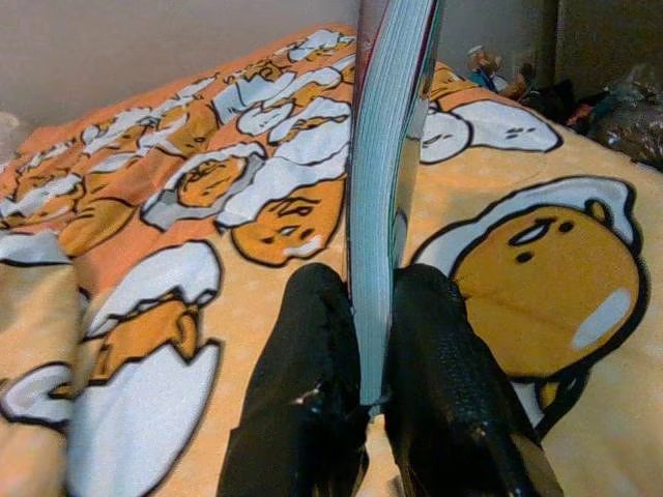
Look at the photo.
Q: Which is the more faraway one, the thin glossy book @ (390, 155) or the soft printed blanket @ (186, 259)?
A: soft printed blanket
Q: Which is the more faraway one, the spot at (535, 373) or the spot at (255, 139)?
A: spot at (255, 139)
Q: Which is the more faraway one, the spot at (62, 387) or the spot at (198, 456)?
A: spot at (62, 387)
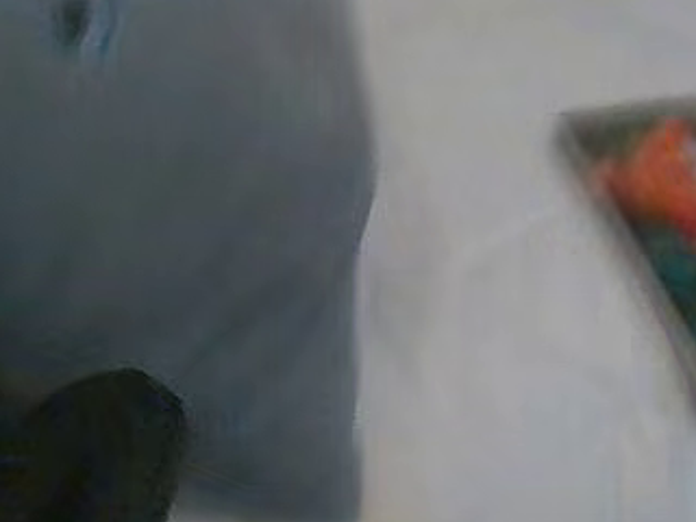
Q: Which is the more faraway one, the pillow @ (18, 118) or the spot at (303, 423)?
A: spot at (303, 423)
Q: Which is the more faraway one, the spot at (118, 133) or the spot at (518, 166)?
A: spot at (518, 166)
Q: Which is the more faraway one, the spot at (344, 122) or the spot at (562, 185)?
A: spot at (562, 185)
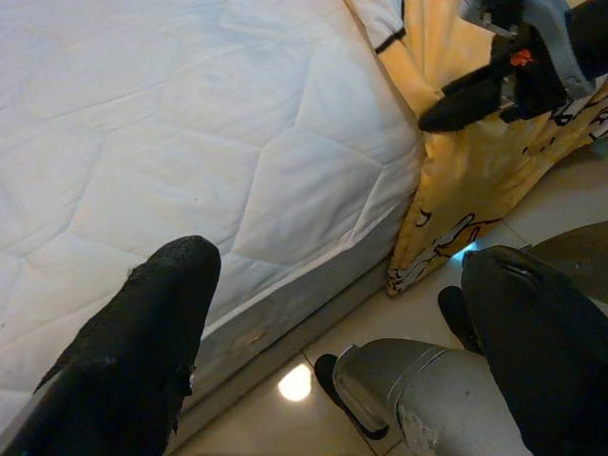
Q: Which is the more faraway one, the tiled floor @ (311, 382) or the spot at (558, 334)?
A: tiled floor @ (311, 382)
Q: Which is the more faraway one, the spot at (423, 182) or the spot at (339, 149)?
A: spot at (423, 182)
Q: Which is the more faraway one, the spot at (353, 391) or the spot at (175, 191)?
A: spot at (353, 391)
